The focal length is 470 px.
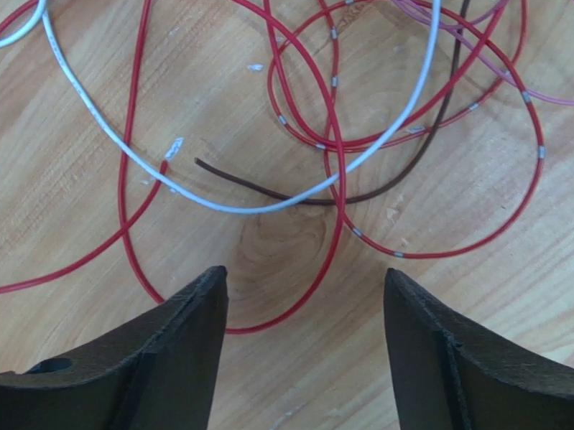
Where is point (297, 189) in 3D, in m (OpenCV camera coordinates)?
(0.003, -0.008, 0.154)

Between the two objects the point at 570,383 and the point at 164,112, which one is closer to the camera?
the point at 570,383

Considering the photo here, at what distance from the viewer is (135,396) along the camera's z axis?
0.231 feet

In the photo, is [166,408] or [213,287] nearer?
[166,408]

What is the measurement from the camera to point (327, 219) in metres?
0.154

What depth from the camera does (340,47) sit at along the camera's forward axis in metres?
0.147

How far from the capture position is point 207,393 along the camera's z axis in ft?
0.395

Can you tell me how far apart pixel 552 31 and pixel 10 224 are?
0.627 ft

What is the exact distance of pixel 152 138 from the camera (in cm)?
15.9

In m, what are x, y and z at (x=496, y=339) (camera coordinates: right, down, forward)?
(0.041, 0.024, 0.088)

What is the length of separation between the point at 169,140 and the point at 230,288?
5.4 cm

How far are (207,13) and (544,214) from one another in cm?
12.5

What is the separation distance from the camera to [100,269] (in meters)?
0.166

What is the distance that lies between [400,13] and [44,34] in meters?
0.117

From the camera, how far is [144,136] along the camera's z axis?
0.521 ft

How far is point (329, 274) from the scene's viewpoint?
0.156 m
